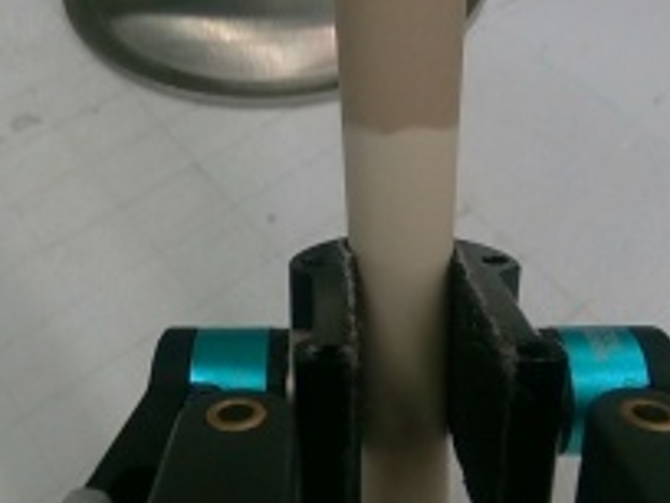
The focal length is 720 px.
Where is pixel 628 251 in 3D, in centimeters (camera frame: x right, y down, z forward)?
(7.4, 0.0, 18.0)

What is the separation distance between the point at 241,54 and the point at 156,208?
58mm

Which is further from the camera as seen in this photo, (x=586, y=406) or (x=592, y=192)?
(x=592, y=192)

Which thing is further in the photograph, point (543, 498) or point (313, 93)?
point (313, 93)

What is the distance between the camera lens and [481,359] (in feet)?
0.271

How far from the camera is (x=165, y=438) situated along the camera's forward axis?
74 mm

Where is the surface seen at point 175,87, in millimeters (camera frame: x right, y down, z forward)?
(-47, -49, 212)

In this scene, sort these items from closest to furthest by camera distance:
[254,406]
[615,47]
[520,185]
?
1. [254,406]
2. [520,185]
3. [615,47]

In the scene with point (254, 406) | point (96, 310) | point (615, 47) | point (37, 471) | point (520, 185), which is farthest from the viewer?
point (615, 47)

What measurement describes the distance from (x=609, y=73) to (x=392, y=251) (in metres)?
0.158

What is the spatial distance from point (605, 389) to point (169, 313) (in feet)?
0.385

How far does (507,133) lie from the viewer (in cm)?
20.4

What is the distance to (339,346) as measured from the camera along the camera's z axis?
0.254 ft

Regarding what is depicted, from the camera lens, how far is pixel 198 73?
0.214 m

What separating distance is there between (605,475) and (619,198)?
0.140 m

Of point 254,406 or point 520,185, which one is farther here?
point 520,185

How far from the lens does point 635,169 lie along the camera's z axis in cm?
19.6

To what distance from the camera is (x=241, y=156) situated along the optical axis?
20.0 cm

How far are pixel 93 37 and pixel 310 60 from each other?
0.072m

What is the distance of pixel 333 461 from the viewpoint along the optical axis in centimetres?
7.7

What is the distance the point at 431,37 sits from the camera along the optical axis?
7.8 centimetres

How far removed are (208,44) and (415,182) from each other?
0.154 meters

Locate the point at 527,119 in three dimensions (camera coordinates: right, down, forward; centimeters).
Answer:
(5.5, -3.8, 20.8)
